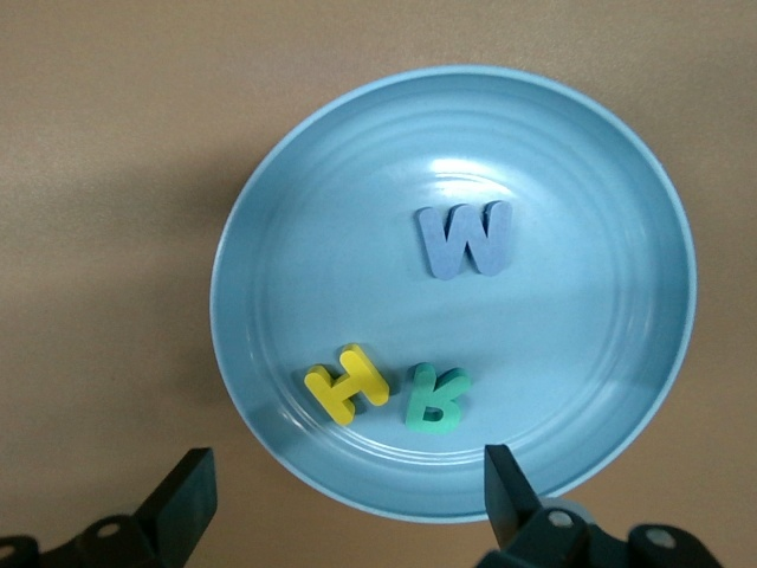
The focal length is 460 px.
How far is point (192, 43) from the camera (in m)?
0.180
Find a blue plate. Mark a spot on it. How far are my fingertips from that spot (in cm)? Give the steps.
Where the fingertips would meet: at (351, 452), depth ≈ 16.4 cm
Blue plate: at (272, 213), depth ≈ 18.4 cm
Ahead = object depth - fingertip depth = 18.4 - 16.4 = 2.0 cm
Right of the fingertips ≈ -3.3 cm
Down from the fingertips ≈ -8.9 cm
Distance = √(ahead² + right² + down²) = √(2.0² + (-3.3)² + (-8.9)²) = 9.7 cm
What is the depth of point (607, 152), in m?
0.175
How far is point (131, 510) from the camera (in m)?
0.241
